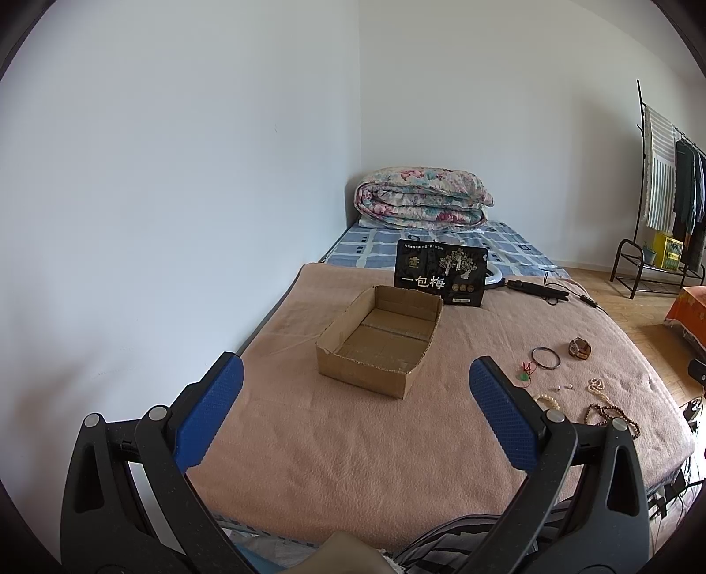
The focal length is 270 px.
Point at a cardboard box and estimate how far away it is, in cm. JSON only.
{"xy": [373, 347], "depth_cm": 51.5}
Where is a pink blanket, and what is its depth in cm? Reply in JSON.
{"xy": [309, 455], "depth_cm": 30.7}
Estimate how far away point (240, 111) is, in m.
0.429
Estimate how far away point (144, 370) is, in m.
0.277
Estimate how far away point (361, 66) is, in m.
1.461
